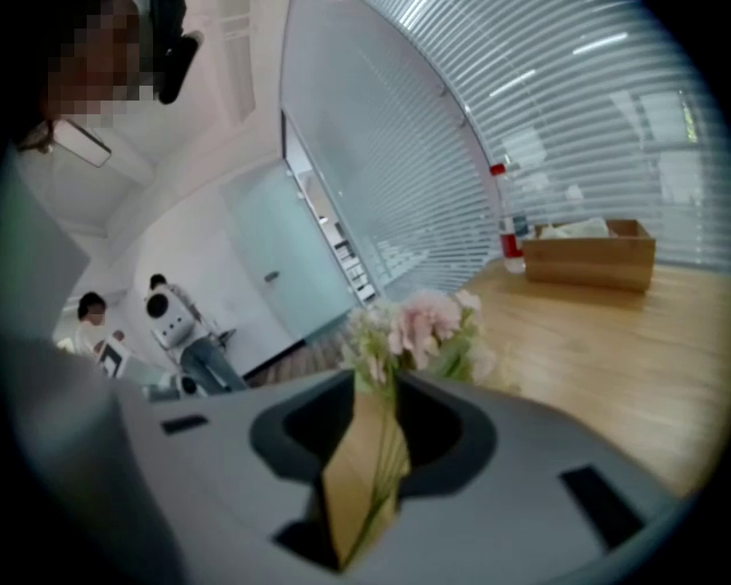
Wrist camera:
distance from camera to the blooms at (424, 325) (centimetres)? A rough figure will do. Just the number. 14
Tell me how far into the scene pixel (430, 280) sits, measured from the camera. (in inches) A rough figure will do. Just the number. 30
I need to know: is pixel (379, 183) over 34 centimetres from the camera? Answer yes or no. yes
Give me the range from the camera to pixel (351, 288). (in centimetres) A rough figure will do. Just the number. 225
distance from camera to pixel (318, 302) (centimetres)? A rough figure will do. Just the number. 211
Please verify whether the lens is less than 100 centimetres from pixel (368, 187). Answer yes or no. yes
